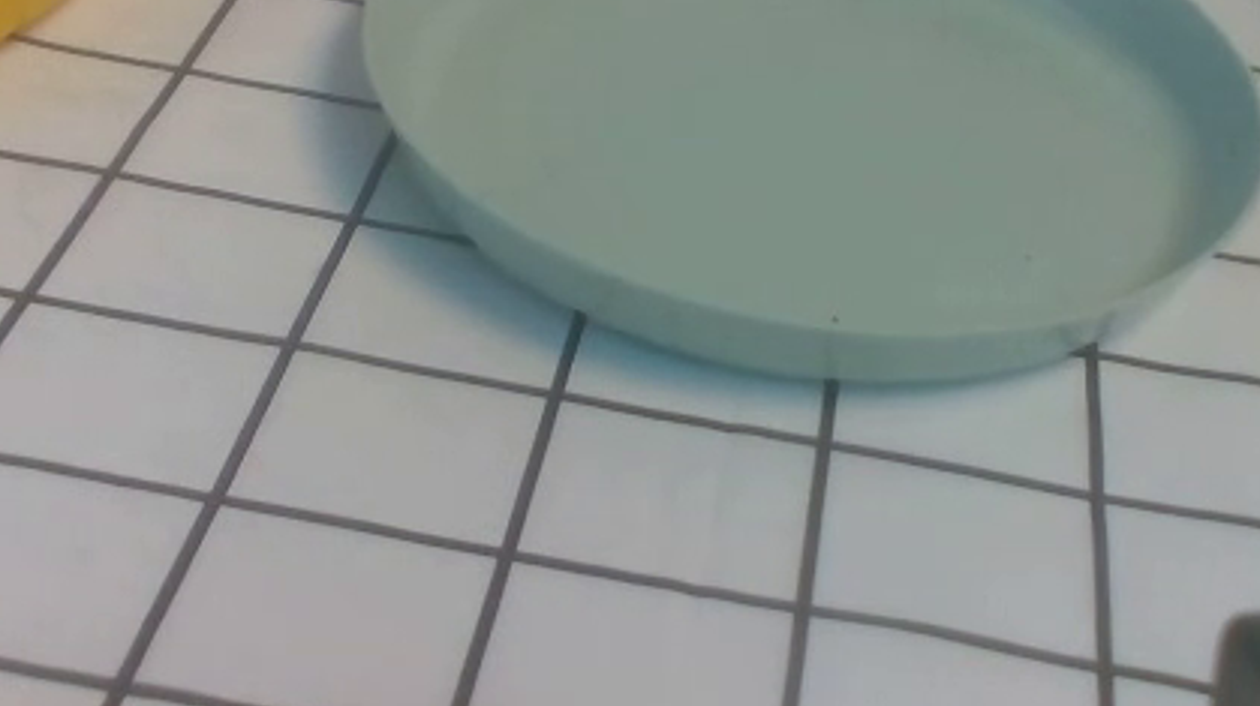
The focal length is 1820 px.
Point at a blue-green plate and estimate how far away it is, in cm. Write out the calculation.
Pixel: (807, 79)
Opposite edges: (361, 25), (1251, 203)
Apparent span = √((1251 - 361)² + (203 - 25)²) = 908 px
True span ≈ 18.8 cm
Distance = focal length × true span / apparent span = 1820 × 18.8 / 908 = 37.7 cm
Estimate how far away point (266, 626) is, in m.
0.291
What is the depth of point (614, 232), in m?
0.370
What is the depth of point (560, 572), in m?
0.305
